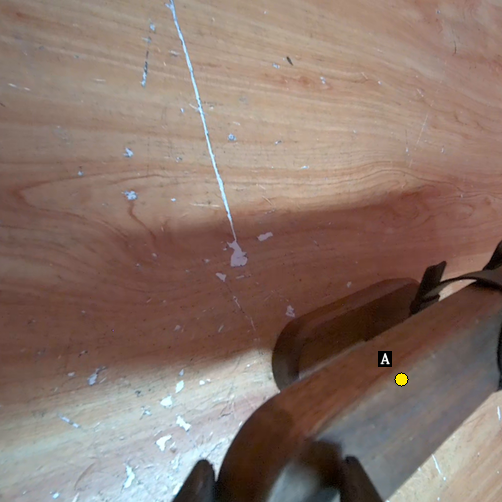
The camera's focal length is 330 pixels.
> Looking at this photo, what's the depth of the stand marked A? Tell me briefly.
Somewhere near 11.1 centimeters.
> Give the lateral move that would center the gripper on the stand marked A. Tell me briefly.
Estimate: 4.2 centimeters to the right.
